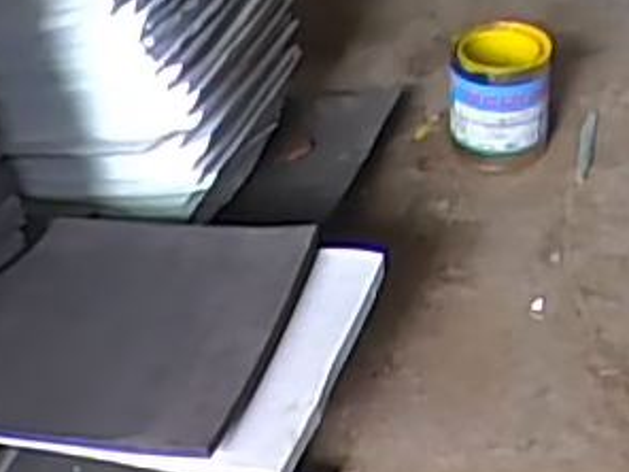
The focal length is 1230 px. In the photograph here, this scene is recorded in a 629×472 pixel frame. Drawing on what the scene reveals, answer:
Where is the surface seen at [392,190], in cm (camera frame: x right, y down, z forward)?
(8.8, -5.2, 139.1)

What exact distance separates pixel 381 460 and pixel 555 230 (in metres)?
0.379

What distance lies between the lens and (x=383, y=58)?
1.680m

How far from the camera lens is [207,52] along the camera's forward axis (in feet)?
4.099

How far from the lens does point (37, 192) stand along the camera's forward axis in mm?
1282

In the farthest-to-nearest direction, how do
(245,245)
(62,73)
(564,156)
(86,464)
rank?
(564,156) → (62,73) → (245,245) → (86,464)

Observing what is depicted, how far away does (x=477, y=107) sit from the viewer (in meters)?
1.353

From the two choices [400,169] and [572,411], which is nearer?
[572,411]

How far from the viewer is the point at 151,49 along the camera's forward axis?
114.2cm

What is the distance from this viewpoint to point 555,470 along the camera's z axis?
1.000 metres

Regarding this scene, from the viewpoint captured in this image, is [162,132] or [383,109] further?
[383,109]

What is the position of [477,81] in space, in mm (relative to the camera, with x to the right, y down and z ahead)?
(178, -169, 1340)

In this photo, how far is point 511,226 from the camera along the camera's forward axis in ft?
4.245

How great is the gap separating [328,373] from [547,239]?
39.8cm

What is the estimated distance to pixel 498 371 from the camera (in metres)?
1.092

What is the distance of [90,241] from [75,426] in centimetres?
21.6

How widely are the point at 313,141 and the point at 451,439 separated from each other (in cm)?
46.4

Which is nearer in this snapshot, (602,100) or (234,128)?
(234,128)

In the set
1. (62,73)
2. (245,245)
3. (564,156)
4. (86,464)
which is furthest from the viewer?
(564,156)

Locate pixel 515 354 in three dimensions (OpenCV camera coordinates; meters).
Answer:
(0.184, 0.108, 1.110)

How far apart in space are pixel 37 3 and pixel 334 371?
1.481 feet

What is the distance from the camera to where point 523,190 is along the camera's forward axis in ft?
4.458

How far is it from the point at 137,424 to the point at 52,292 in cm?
18.2
